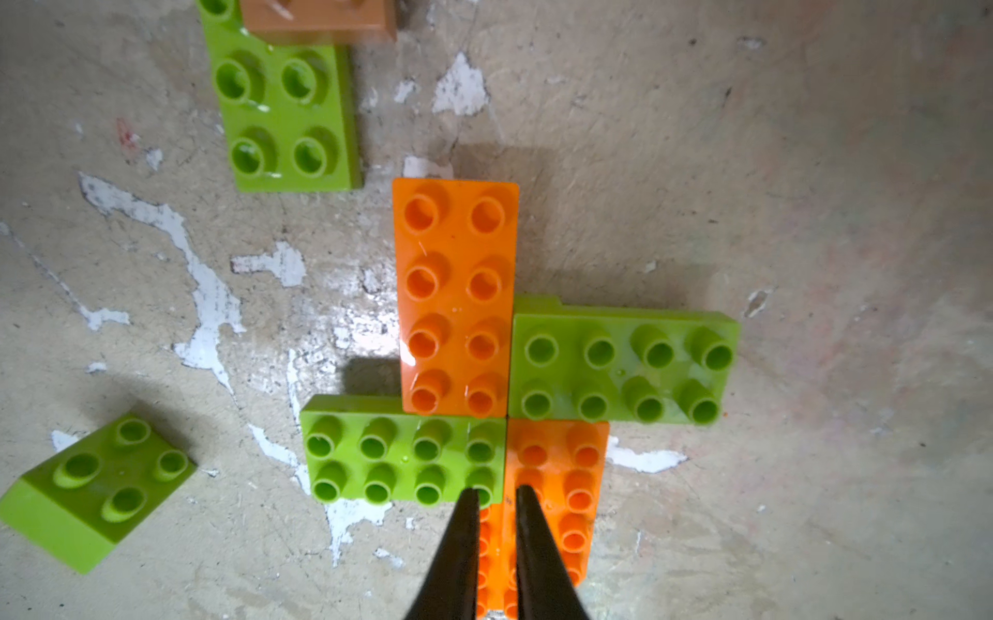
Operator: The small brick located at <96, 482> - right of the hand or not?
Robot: no
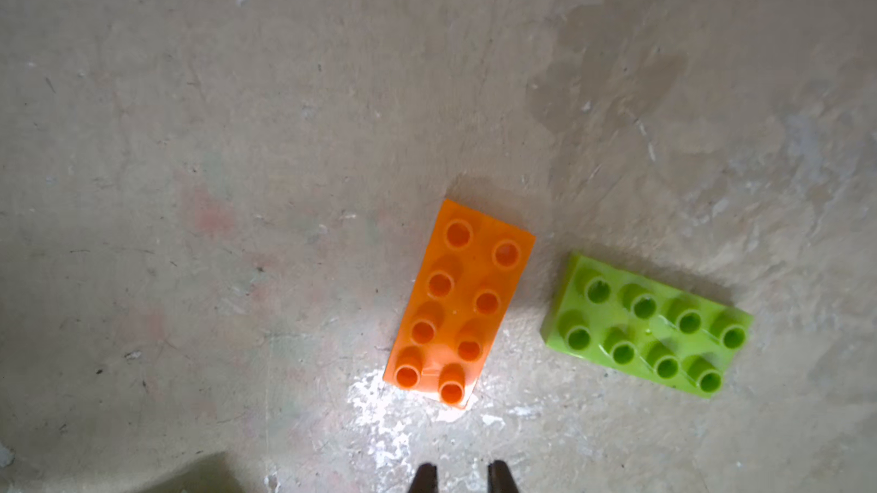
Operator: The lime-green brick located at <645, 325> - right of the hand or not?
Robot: yes
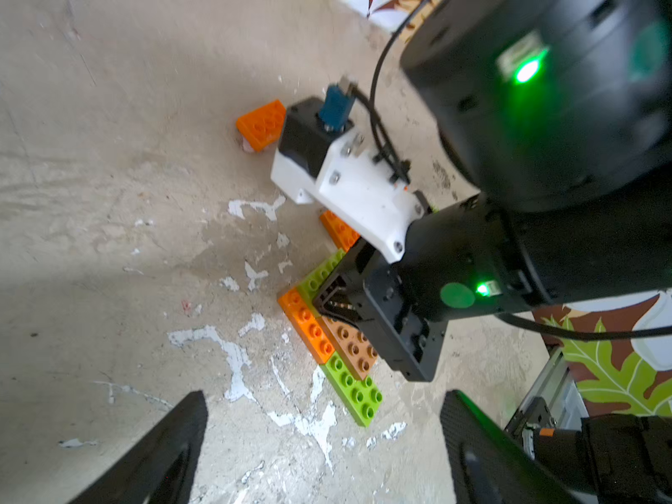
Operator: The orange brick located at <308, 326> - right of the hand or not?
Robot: no
